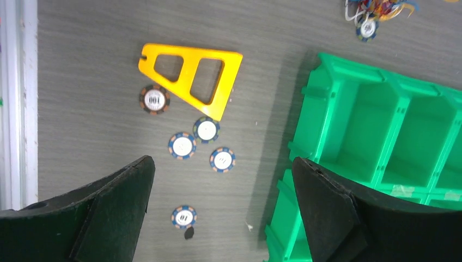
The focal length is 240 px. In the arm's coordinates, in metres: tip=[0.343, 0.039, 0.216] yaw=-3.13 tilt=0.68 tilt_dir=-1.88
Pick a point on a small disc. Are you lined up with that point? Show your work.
Small disc: at (206, 128)
Going straight down, the gripper lands at: (193, 113)
Error right in the picture ~ 0.018 m
Error up in the picture ~ -0.023 m
Picture right, in the arm's axes = (cos(yaw), sin(yaw)) = (cos(-3.13), sin(-3.13)) = (-1.000, -0.012)
Picture up, in the arm's axes = (-sin(yaw), cos(yaw)) = (0.012, -1.000)
Move = error right * picture right + error up * picture up = 0.018 * (-1.000, -0.012) + (-0.023) * (0.012, -1.000) = (-0.018, 0.023) m
New position = tip + move = (0.343, 0.039) + (-0.018, 0.023) = (0.325, 0.062) m
Distance to move = sqrt((-0.018)**2 + 0.023**2) = 0.029 m
Lined up (within 0.02 m)? 0.029 >= 0.02, so no
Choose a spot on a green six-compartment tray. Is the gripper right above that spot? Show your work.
Green six-compartment tray: at (377, 132)
Going straight down, the gripper lands at: (193, 113)
Error right in the picture ~ 0.268 m
Error up in the picture ~ -0.029 m
Picture right, in the arm's axes = (cos(yaw), sin(yaw)) = (cos(-3.13), sin(-3.13)) = (-1.000, -0.012)
Picture up, in the arm's axes = (-sin(yaw), cos(yaw)) = (0.012, -1.000)
Move = error right * picture right + error up * picture up = 0.268 * (-1.000, -0.012) + (-0.029) * (0.012, -1.000) = (-0.268, 0.026) m
New position = tip + move = (0.343, 0.039) + (-0.268, 0.026) = (0.075, 0.065) m
Distance to move = sqrt((-0.268)**2 + 0.026**2) = 0.269 m
Lined up (within 0.02 m)? 0.269 >= 0.02, so no
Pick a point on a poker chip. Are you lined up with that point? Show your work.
Poker chip: at (223, 156)
Going straight down, the gripper lands at: (193, 113)
Error right in the picture ~ 0.044 m
Error up in the picture ~ -0.070 m
Picture right, in the arm's axes = (cos(yaw), sin(yaw)) = (cos(-3.13), sin(-3.13)) = (-1.000, -0.012)
Picture up, in the arm's axes = (-sin(yaw), cos(yaw)) = (0.012, -1.000)
Move = error right * picture right + error up * picture up = 0.044 * (-1.000, -0.012) + (-0.070) * (0.012, -1.000) = (-0.045, 0.069) m
New position = tip + move = (0.343, 0.039) + (-0.045, 0.069) = (0.298, 0.108) m
Distance to move = sqrt((-0.045)**2 + 0.069**2) = 0.082 m
Lined up (within 0.02 m)? 0.082 >= 0.02, so no
